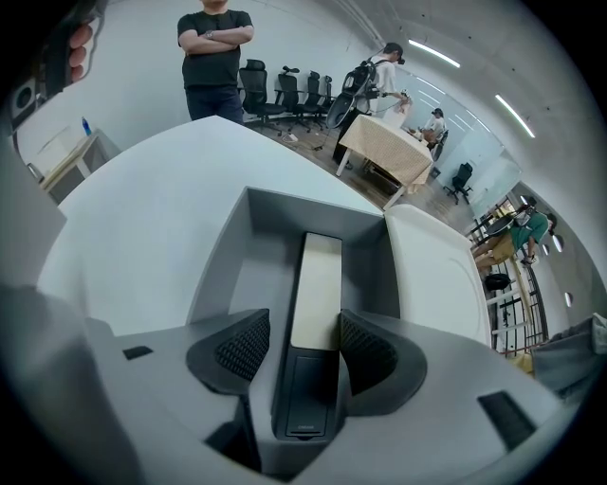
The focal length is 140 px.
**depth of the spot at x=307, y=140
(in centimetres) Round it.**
Maybe 213 cm.

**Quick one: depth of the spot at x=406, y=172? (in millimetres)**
That's 1109 mm.

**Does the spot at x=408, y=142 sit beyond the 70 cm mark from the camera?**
yes

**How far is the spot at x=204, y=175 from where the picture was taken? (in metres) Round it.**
I'd say 0.19 m.

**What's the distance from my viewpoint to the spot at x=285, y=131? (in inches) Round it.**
Roughly 86 in from the viewpoint.

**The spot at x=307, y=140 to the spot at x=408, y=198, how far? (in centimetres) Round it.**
I get 192 cm.

